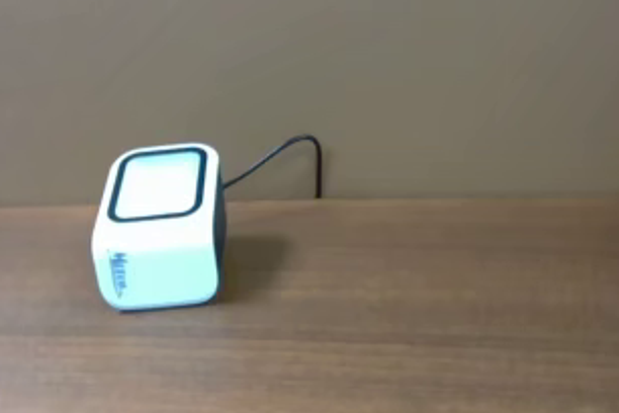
Tell me how wide the small white barcode scanner at [158, 225] is. Reply in plain English.
I'd say 9.4 cm.
